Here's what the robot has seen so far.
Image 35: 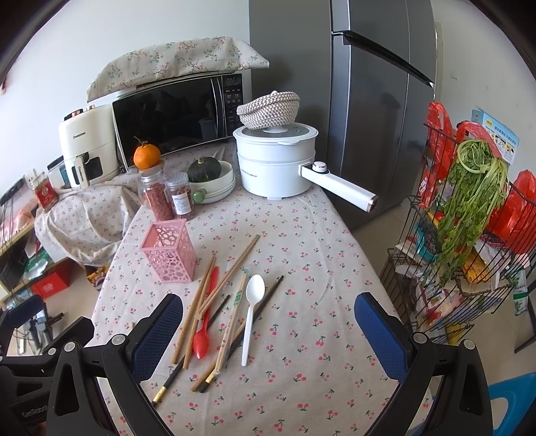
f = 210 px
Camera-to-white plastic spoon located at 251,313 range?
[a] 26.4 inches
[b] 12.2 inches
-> [b]
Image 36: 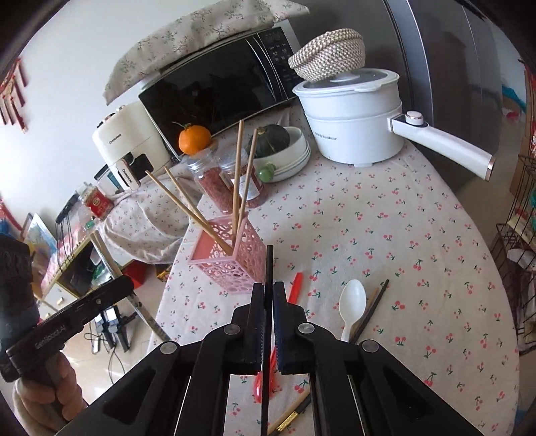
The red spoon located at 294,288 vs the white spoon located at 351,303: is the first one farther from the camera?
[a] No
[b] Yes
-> [b]
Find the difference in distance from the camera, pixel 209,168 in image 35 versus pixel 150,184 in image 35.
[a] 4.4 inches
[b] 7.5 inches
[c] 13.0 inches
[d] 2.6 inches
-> [a]
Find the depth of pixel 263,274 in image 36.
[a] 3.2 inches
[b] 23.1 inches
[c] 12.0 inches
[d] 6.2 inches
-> [c]
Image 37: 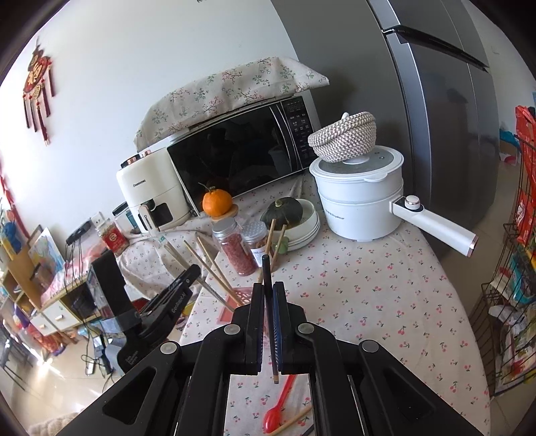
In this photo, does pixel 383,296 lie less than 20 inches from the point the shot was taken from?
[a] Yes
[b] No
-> [a]
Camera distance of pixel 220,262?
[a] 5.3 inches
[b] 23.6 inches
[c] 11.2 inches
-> [b]
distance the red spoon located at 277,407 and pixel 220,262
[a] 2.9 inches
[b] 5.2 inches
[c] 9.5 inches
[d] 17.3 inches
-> [d]
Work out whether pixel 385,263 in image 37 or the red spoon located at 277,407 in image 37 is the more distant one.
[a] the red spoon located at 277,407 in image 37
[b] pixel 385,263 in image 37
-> [b]
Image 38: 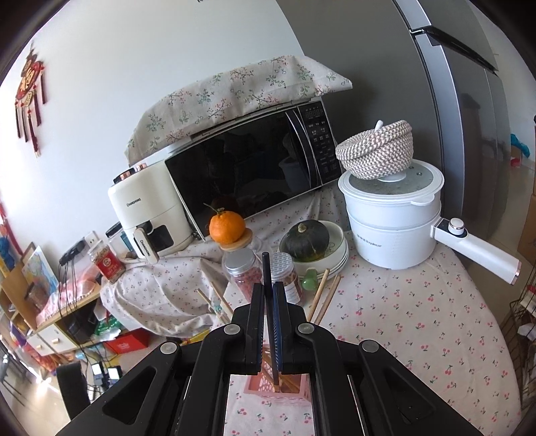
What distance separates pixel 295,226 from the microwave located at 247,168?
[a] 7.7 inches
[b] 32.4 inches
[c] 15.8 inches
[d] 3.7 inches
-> [a]
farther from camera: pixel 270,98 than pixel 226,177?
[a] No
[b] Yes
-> [a]
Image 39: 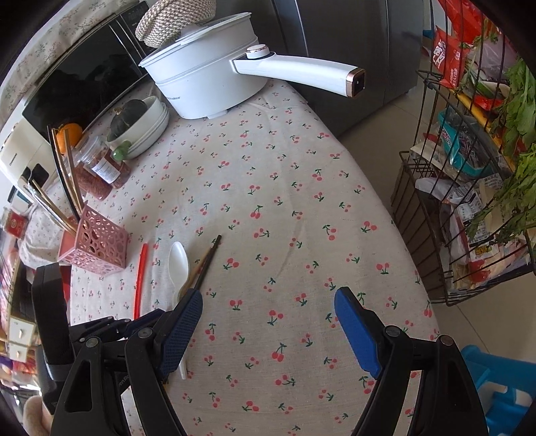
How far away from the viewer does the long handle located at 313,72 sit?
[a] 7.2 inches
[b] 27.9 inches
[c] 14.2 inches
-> [a]
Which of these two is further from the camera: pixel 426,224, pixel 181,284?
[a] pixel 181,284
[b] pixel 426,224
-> [b]
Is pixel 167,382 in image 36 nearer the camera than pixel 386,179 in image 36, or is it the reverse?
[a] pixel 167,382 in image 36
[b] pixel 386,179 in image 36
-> [a]
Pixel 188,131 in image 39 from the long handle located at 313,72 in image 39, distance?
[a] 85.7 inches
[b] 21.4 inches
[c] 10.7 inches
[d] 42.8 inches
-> [c]
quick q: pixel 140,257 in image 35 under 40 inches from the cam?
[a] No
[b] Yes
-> [b]
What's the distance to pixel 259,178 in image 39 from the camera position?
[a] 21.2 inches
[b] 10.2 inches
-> [b]
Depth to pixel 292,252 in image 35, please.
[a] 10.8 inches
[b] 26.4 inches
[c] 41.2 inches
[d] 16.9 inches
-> [d]
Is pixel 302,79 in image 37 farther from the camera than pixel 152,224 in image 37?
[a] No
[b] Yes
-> [a]
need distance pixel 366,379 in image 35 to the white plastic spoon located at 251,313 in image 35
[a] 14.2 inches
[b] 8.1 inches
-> [b]
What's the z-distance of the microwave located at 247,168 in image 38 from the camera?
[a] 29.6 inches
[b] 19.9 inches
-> [b]
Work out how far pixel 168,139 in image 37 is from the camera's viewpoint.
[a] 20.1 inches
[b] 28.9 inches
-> [a]
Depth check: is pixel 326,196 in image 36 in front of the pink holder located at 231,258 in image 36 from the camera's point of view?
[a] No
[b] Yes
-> [a]
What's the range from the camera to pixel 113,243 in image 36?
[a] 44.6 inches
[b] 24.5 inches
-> [b]
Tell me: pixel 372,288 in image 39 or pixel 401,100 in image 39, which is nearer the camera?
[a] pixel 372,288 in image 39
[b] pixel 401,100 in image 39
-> [a]
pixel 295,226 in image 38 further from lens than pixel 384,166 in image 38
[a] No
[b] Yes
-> [b]
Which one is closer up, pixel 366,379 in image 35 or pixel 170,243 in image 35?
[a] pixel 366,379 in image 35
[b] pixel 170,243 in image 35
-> [a]
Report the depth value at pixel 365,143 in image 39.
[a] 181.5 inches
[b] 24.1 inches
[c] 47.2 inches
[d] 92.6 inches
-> [b]
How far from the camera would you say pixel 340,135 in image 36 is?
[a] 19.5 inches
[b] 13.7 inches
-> [b]
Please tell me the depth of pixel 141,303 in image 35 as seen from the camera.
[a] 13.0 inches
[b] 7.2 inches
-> [a]
